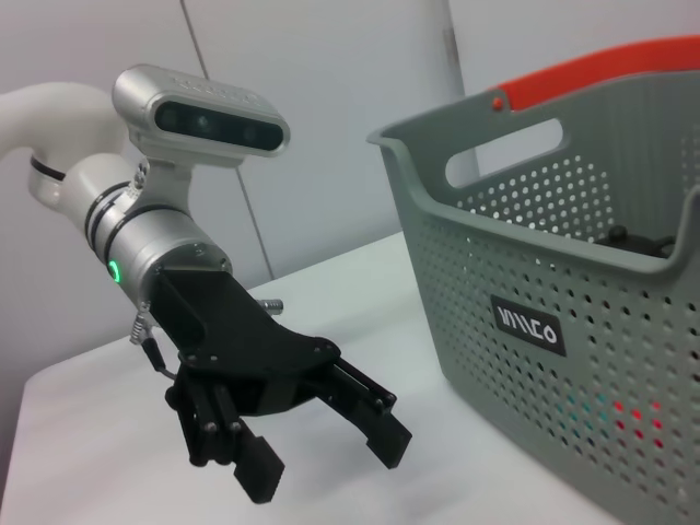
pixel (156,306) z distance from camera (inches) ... 15.3
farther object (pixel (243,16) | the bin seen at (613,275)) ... pixel (243,16)
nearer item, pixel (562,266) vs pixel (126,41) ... pixel (562,266)
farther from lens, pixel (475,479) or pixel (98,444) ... pixel (98,444)
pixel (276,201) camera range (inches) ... 32.4
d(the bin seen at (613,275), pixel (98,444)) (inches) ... 17.5
